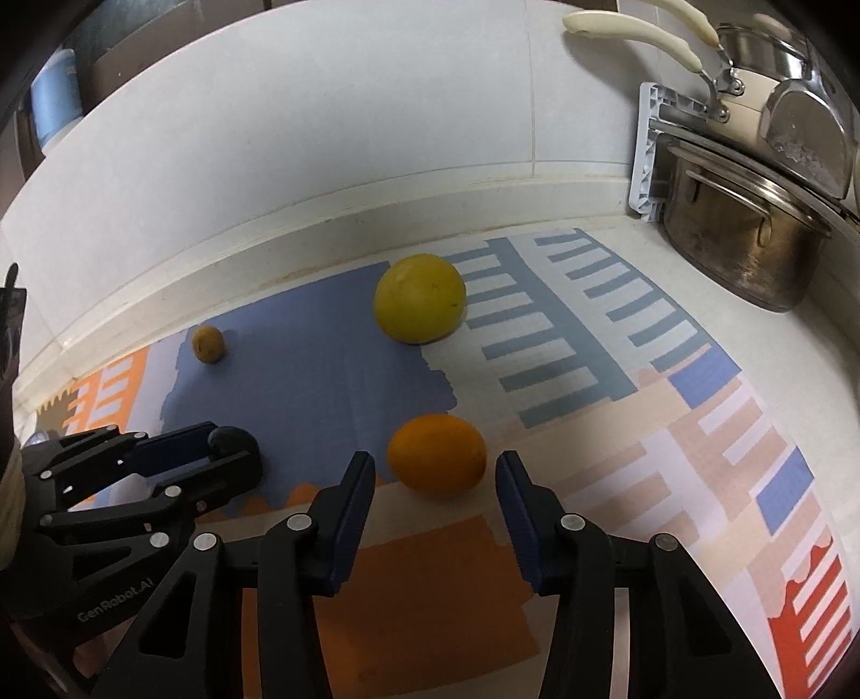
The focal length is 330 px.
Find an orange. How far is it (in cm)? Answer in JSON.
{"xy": [437, 455], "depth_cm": 11.3}
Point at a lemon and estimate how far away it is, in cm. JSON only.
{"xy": [419, 299], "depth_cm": 16.3}
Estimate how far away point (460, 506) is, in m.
0.125
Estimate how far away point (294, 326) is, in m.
0.216
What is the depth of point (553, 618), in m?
0.089
